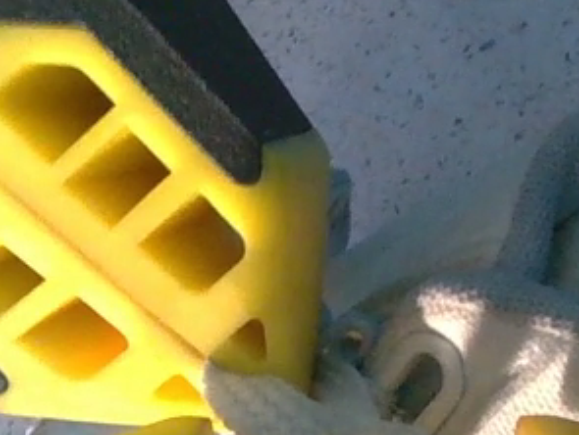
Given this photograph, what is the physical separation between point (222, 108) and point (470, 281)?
0.139 ft

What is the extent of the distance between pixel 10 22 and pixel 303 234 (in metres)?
0.04

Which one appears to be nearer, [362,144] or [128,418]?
[128,418]

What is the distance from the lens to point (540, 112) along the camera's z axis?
0.22 metres

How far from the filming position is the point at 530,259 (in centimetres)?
11.0

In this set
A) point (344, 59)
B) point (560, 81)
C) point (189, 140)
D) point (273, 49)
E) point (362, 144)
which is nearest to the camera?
point (189, 140)

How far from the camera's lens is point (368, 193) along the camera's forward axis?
23.0cm

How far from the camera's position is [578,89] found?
213 mm

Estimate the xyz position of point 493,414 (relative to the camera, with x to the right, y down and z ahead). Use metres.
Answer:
(0.027, 0.026, 0.100)

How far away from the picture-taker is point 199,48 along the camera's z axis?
90 mm

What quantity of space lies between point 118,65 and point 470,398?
0.06 m

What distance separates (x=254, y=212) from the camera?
0.09m

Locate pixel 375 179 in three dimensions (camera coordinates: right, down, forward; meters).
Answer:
(0.026, -0.012, 0.231)

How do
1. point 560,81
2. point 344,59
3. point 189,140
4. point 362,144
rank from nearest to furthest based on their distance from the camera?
1. point 189,140
2. point 560,81
3. point 362,144
4. point 344,59

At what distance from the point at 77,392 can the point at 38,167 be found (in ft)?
0.10

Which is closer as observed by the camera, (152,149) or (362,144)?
(152,149)

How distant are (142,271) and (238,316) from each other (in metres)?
0.01

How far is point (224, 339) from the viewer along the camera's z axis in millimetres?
98

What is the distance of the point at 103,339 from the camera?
10.6 centimetres

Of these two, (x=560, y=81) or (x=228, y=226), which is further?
(x=560, y=81)

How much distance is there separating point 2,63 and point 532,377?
7.3 cm

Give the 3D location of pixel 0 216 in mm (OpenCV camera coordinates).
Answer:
(-33, 0, 92)

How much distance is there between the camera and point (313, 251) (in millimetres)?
99
